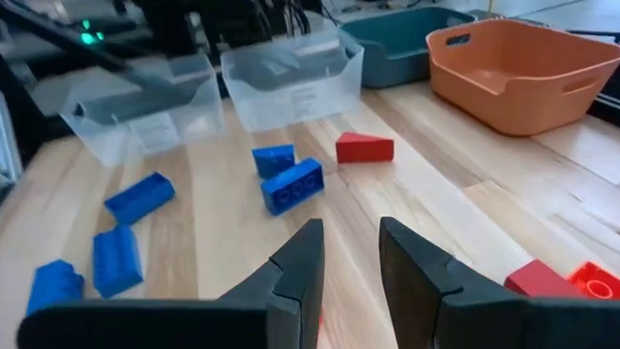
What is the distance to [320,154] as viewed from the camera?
1.343 ft

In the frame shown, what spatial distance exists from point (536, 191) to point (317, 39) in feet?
1.308

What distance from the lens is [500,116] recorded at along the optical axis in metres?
0.375

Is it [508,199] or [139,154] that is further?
[139,154]

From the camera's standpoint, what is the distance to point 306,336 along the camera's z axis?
0.239 feet

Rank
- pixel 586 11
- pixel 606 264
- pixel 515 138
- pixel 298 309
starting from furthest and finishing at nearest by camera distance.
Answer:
1. pixel 586 11
2. pixel 515 138
3. pixel 606 264
4. pixel 298 309

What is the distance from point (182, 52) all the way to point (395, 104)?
616mm

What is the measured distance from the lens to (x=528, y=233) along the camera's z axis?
273 millimetres

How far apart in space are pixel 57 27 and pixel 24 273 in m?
0.352

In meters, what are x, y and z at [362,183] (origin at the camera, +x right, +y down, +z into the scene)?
(0.058, 0.010, 0.355)

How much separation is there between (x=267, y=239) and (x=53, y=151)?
16.20 inches

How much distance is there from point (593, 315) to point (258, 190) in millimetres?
347

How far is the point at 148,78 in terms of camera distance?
0.525 metres

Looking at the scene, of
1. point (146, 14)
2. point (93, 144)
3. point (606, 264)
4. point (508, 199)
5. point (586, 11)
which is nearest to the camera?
point (606, 264)

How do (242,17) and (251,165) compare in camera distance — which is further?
(242,17)

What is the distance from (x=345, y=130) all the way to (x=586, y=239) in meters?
0.281

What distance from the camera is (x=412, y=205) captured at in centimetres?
31.9

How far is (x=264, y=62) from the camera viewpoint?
1.836 feet

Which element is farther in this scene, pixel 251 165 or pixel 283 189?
pixel 251 165

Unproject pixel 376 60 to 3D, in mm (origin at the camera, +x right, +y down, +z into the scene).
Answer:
(101, -172, 494)

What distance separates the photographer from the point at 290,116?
467 millimetres

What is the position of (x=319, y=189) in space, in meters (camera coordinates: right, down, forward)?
(0.011, 0.016, 0.353)

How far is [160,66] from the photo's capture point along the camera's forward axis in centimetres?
52.7
